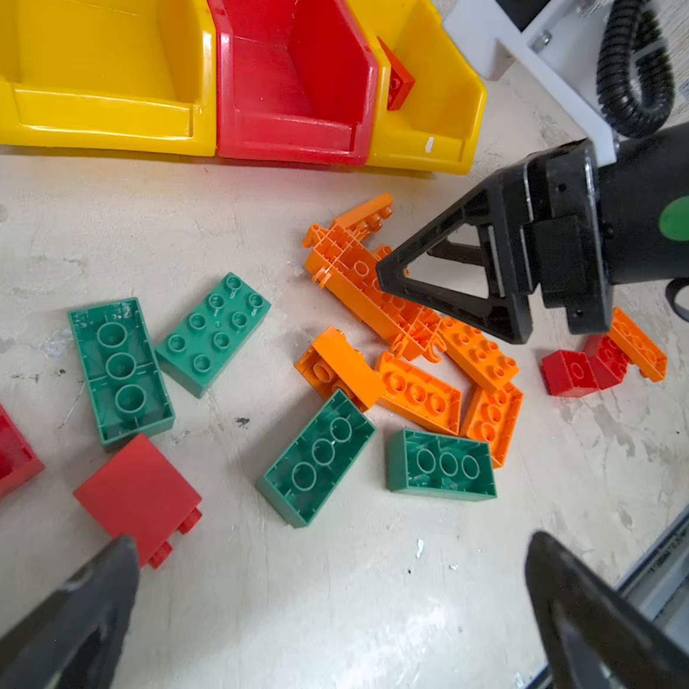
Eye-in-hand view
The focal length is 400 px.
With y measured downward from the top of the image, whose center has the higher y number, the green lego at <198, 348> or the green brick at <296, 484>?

The green brick.

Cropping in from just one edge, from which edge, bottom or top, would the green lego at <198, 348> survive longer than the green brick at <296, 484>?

Bottom.

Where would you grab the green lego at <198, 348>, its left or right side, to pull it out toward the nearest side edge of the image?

Left.

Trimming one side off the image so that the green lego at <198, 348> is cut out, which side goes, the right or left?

Left.

